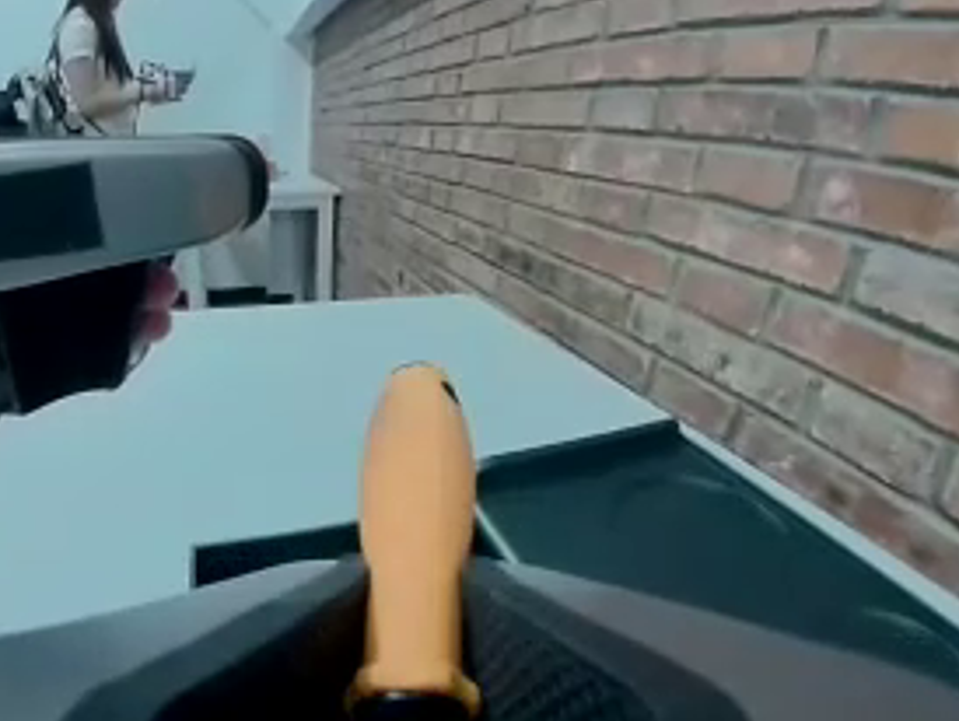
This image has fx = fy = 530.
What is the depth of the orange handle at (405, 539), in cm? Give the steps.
Physical size ~ 2.4 cm
Opposite edges: (362, 539), (470, 539)
Apparent size = 470 - 362 = 108 px
Distance = focal length * physical size / apparent size = 530 * 2.4 / 108 = 11.8 cm
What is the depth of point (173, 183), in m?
0.113
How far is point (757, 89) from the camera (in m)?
0.425
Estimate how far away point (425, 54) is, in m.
1.168
